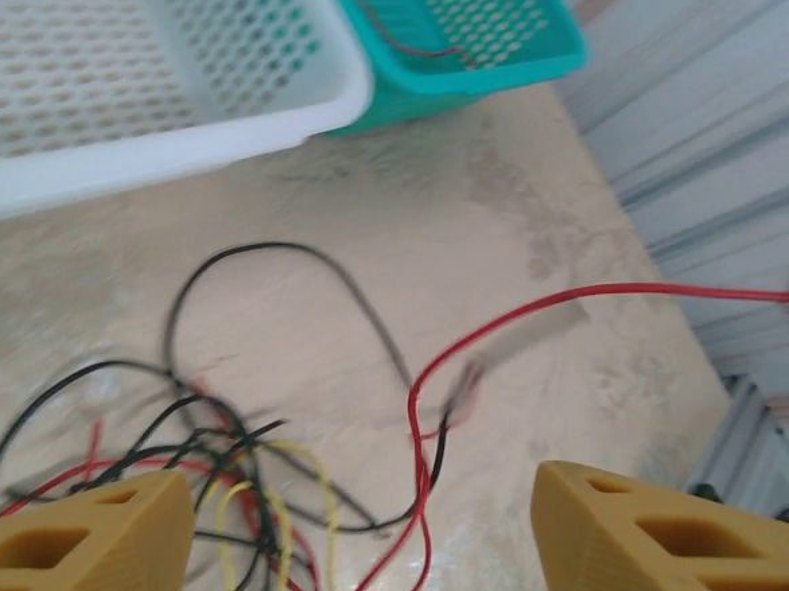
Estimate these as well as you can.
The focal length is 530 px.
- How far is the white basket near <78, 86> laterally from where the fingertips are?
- left: 15.5 centimeters
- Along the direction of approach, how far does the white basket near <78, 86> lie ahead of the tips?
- approx. 24.1 centimeters
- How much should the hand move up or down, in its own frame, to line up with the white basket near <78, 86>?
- up: 4.9 centimeters
